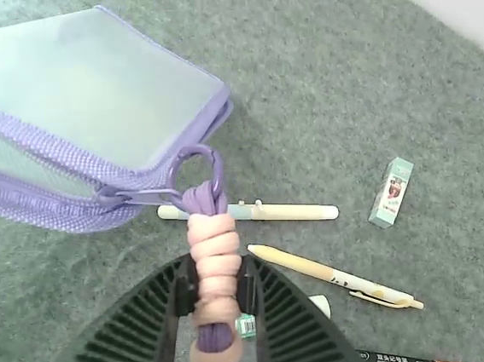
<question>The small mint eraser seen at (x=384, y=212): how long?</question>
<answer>63mm</answer>
